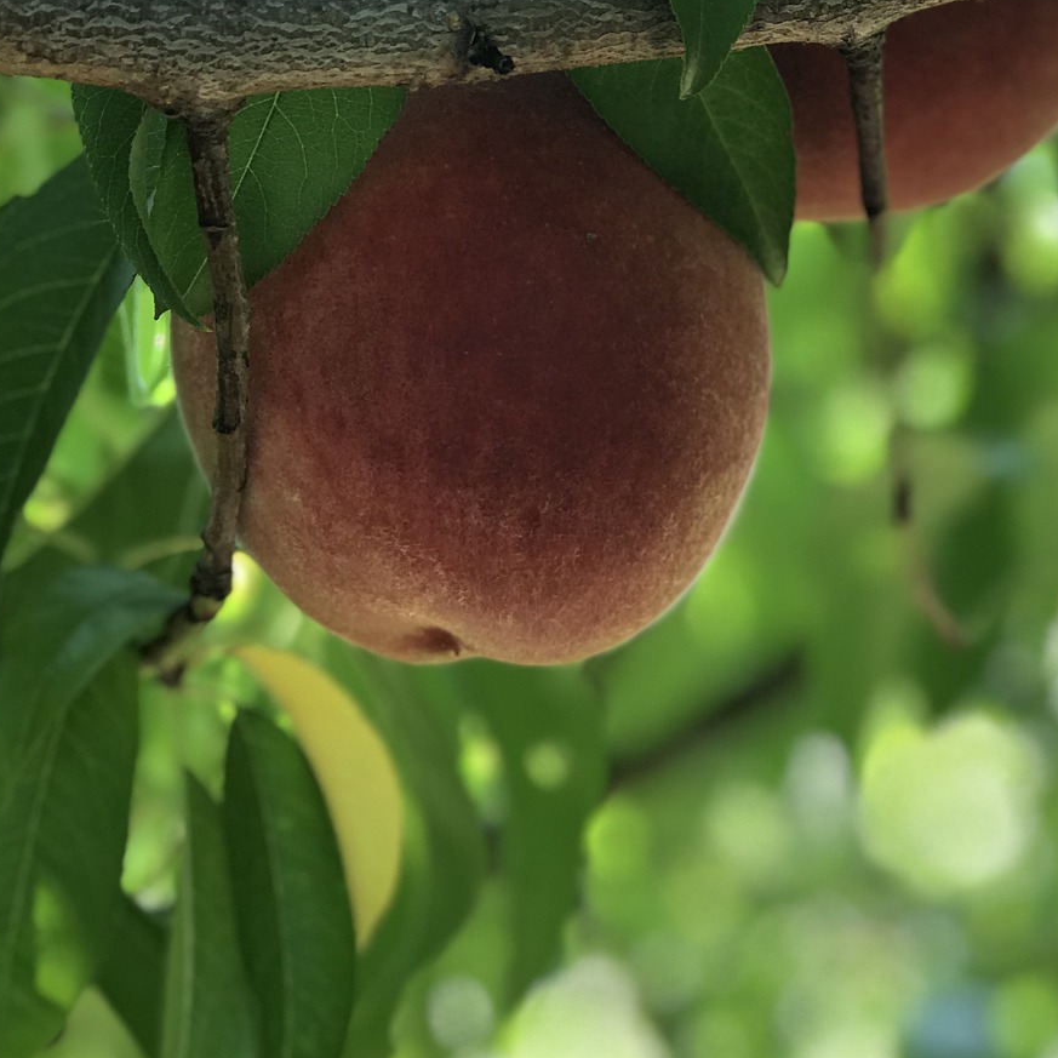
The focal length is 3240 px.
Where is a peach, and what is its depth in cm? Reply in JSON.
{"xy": [495, 389], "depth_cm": 40.0}
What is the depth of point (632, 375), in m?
0.40
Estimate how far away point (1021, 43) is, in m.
0.45
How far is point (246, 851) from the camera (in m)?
0.45
